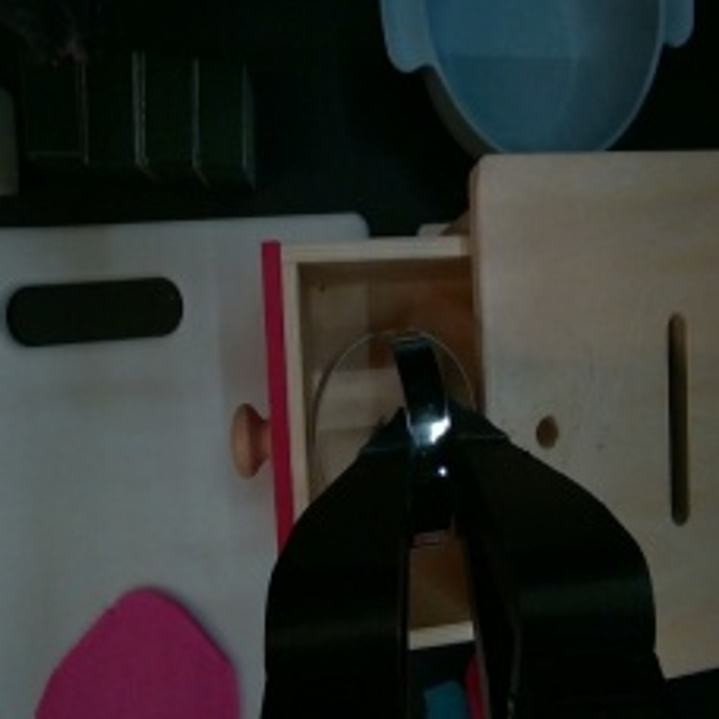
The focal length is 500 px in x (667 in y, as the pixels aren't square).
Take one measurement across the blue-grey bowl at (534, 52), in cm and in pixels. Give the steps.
True size ~ 12.7 cm
Opposite edges: (392, 63), (657, 63)
Apparent size = 657 - 392 = 265 px
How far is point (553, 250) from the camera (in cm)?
17.1
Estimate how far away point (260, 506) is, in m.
0.260
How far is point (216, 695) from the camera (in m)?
0.257
